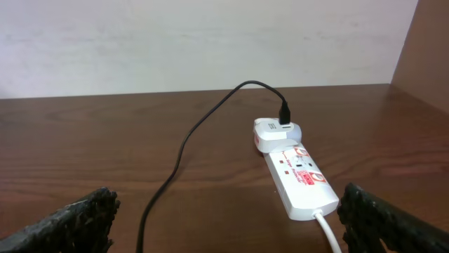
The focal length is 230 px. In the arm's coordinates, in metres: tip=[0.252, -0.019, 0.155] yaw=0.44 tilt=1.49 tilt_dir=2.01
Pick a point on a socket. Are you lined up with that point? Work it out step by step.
Socket: pixel (301, 174)
Where the gripper would land if lowered straight down: below the image
Error right in the image ≈ 0.102 m
Error up in the image ≈ 0.171 m
Image right, in the arm's axes = (cos(yaw), sin(yaw)) = (cos(0.44), sin(0.44)) = (0.905, 0.426)
Image up, in the arm's axes = (-sin(yaw), cos(yaw)) = (-0.426, 0.905)
Move = error right · image right + error up · image up = 0.102 · (0.905, 0.426) + 0.171 · (-0.426, 0.905) = (0.019, 0.198) m
New position = tip + move = (0.252, -0.019) + (0.019, 0.198) = (0.271, 0.179) m
Length of the move = √(0.019² + 0.198²) = 0.199 m
Lined up (within 0.02 m)? 0.199 ≥ 0.02, so no
